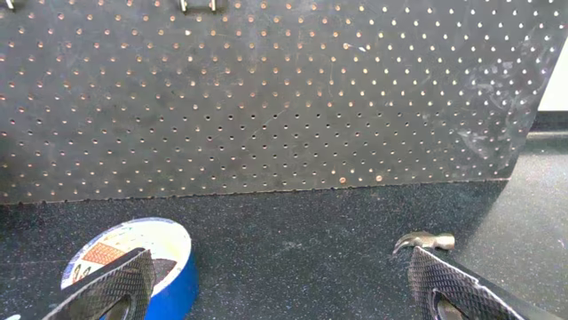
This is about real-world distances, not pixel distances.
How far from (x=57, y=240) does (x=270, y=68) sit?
0.29 meters

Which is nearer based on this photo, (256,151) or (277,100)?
(277,100)

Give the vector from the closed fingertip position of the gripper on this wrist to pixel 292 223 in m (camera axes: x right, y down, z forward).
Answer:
(0.011, 0.039, 0.237)

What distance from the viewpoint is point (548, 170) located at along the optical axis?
450 mm

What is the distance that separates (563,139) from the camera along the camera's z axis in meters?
0.55

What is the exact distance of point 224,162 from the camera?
363 mm

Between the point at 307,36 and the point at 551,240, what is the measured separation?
1.138 ft

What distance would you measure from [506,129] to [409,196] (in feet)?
0.52

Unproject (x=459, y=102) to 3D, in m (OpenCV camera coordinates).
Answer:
(0.220, -0.075, 0.358)

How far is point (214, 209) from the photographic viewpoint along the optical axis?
1.175ft

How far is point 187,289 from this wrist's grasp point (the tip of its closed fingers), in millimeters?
171

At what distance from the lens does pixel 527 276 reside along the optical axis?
0.904ft

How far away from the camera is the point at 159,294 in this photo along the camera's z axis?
0.20 meters

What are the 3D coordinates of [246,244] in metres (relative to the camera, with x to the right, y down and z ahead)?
(-0.038, 0.087, 0.308)

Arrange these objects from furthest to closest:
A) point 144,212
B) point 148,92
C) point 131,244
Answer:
1. point 144,212
2. point 148,92
3. point 131,244

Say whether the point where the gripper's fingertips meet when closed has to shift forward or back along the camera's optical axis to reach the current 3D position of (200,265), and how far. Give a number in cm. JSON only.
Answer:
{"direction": "forward", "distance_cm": 18.3}

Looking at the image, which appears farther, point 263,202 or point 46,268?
point 263,202

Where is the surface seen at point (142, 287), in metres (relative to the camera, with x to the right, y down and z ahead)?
(-0.043, 0.038, 0.089)

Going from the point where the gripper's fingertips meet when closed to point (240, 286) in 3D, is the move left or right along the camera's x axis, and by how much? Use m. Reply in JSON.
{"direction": "left", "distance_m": 0.038}

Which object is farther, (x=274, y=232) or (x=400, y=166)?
(x=400, y=166)

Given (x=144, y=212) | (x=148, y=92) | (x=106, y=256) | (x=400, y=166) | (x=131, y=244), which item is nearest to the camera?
(x=106, y=256)

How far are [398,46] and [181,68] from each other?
0.24 m

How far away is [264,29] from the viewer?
0.978 feet

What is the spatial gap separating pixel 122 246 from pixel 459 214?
372mm

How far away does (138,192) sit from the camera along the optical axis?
14.55 inches

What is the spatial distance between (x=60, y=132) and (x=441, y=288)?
0.39 m

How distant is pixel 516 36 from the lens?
1.080 feet
